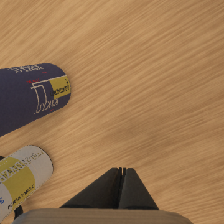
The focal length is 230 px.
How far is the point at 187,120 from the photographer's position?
22.2 centimetres

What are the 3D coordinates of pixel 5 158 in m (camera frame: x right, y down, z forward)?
(-0.118, 0.052, 0.268)

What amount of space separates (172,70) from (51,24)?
0.446 ft

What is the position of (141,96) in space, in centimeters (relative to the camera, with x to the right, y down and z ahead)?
(3.1, -1.6, 23.2)

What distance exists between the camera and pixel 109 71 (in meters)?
0.238

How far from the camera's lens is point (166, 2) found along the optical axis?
0.653 feet

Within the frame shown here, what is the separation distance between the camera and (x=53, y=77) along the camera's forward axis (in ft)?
0.760

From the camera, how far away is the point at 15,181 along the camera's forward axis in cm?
24.5

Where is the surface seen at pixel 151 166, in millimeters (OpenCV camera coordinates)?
(45, 61, 251)

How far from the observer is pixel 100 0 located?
0.221m

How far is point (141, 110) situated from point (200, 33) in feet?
0.307

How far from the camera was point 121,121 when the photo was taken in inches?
9.80

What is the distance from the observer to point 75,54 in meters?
0.246

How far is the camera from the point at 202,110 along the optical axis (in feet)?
0.701
